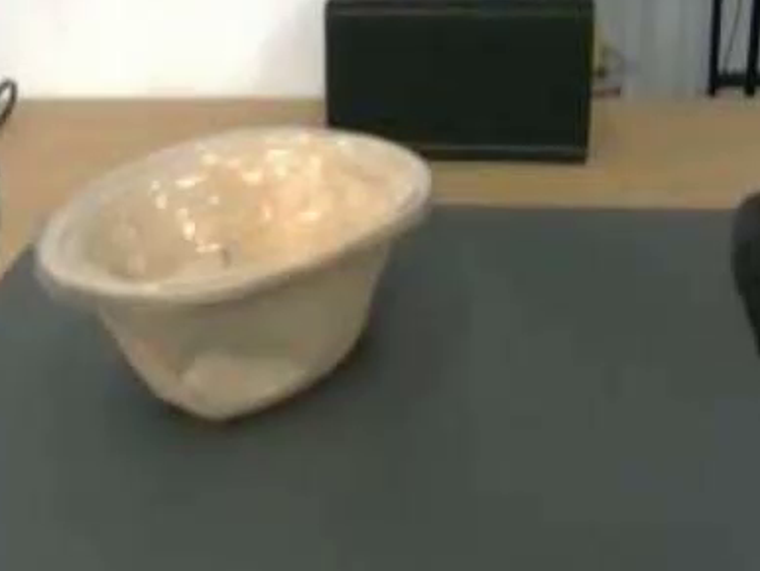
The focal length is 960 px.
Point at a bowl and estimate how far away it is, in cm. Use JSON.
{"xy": [266, 296], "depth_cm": 42.6}
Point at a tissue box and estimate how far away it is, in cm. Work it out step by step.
Pixel: (463, 73)
Opposite edges: (325, 64), (591, 64)
Span in pixels = 591 - 325 = 266 px
Real span: about 19.9 cm
Distance from the camera = focal length * real span / span in pixels = 960 * 19.9 / 266 = 71.8 cm
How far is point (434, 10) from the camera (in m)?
0.72
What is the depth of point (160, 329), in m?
0.42
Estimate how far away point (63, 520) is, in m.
0.42
